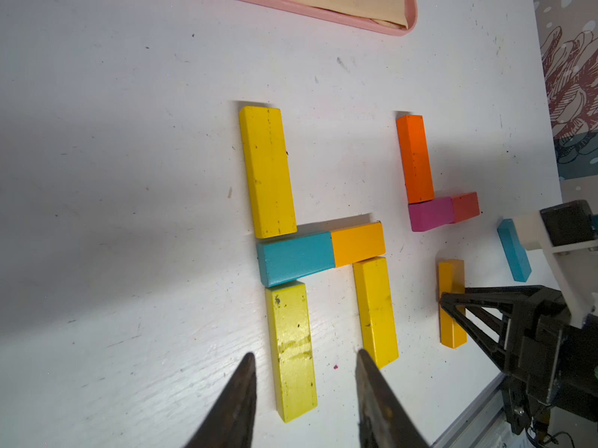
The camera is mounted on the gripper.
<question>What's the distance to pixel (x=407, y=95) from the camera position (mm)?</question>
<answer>288 mm.</answer>
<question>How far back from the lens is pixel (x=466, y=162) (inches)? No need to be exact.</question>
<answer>13 in.</answer>
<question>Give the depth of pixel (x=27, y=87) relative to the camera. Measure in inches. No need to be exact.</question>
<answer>5 in.</answer>
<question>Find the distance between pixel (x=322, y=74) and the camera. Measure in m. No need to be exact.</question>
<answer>0.23 m.</answer>
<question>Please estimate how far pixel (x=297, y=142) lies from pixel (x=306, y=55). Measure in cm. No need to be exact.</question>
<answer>8 cm.</answer>
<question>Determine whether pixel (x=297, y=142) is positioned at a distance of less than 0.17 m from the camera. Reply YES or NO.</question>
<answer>NO.</answer>
